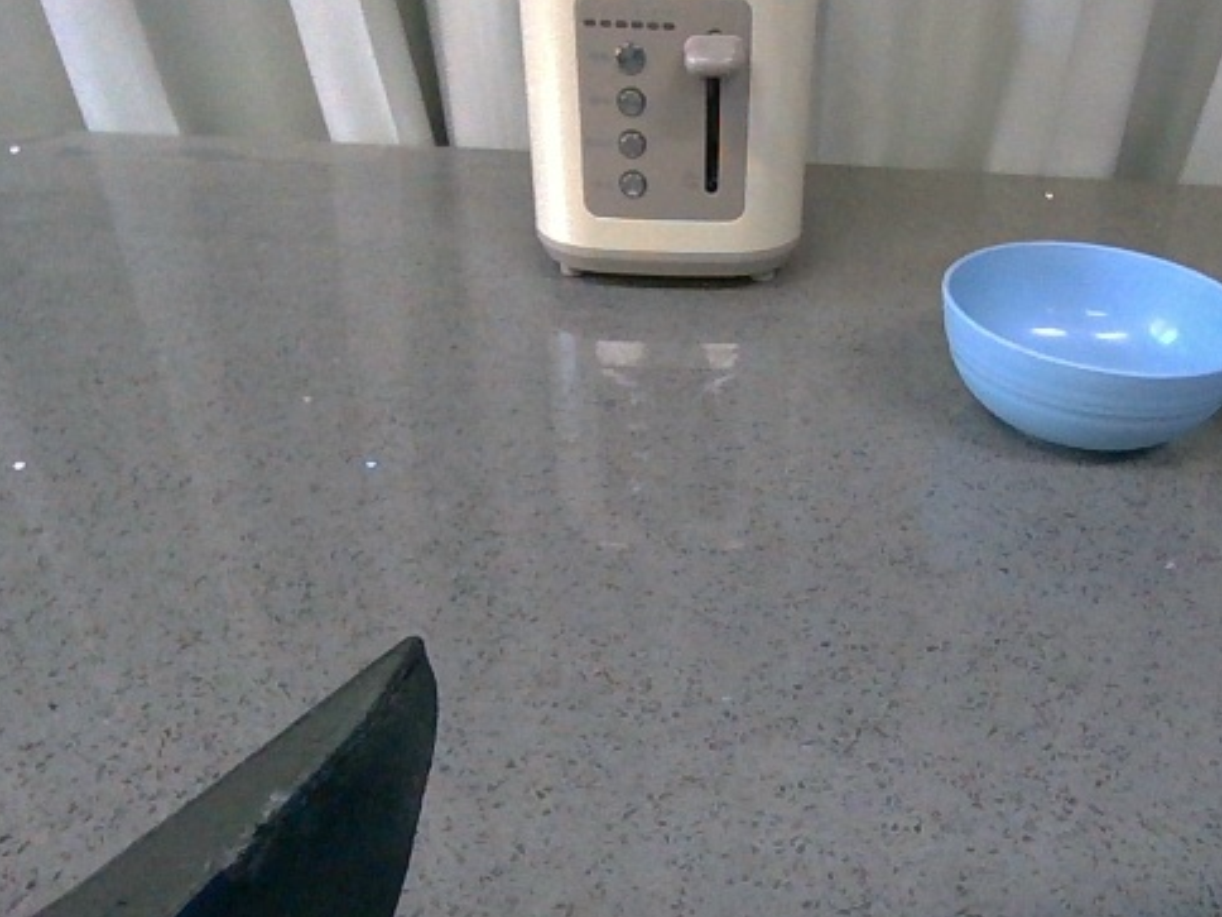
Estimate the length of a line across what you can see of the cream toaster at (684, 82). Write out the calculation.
True size ≈ 14.3 cm
Opposite edges: (525, 79), (808, 85)
Apparent size = √((808 − 525)² + (85 − 79)²) = 283 px
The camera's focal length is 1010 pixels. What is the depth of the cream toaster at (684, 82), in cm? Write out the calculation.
Distance from the camera = focal length × true size ÷ apparent size = 1010 × 14.3 ÷ 283 = 51.0 cm
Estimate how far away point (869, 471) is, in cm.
41.4
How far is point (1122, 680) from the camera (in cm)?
31.9
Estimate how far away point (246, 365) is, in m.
0.48
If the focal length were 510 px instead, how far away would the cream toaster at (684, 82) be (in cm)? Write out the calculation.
Distance from the camera = focal length × true size ÷ apparent size = 510 × 14.3 ÷ 283 = 25.8 cm
